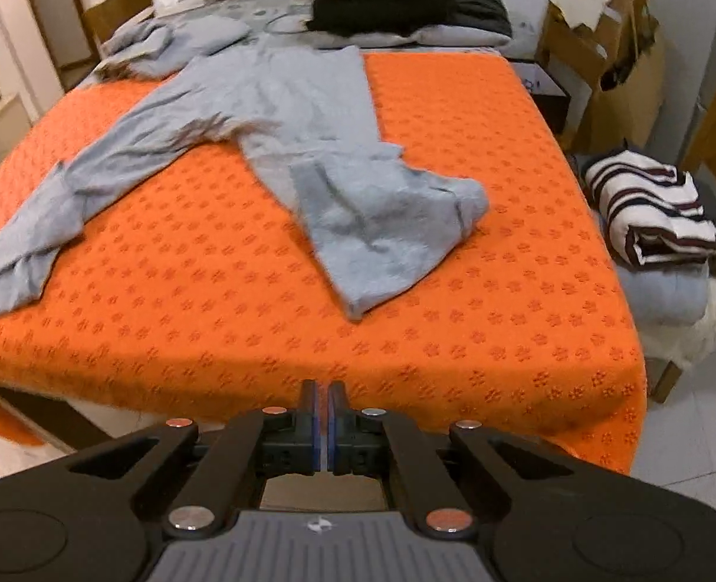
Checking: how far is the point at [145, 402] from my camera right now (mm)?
305 mm
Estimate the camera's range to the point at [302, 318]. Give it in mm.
308 mm
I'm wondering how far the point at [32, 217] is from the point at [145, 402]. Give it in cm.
23.4 cm
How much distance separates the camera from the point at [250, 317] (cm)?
31.1 cm
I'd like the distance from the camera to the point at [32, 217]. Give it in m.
0.348 m
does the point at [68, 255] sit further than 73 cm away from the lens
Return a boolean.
False
